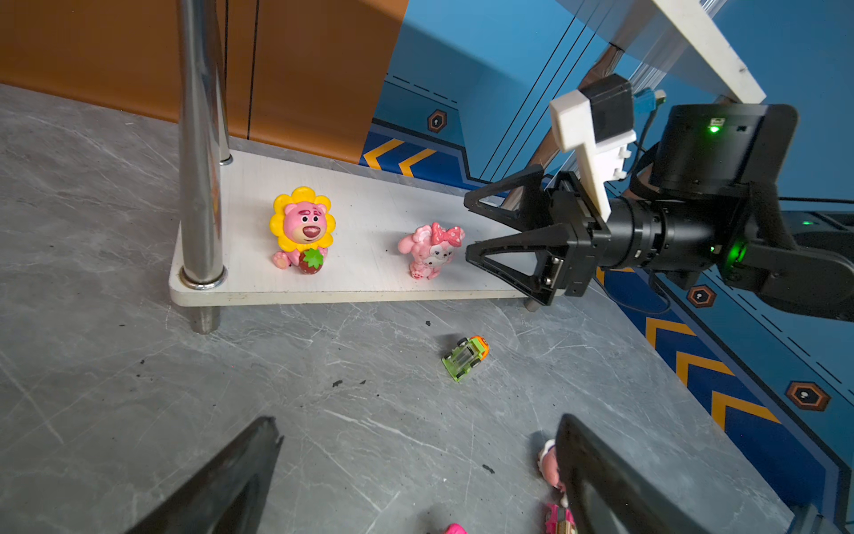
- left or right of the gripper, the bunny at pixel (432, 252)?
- Right
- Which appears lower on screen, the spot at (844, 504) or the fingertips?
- The spot at (844, 504)
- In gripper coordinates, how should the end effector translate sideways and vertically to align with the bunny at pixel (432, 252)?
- 2.0 cm right and 4.2 cm down
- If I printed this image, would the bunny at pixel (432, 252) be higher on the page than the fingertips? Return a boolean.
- True
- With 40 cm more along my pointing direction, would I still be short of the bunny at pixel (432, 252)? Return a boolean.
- False
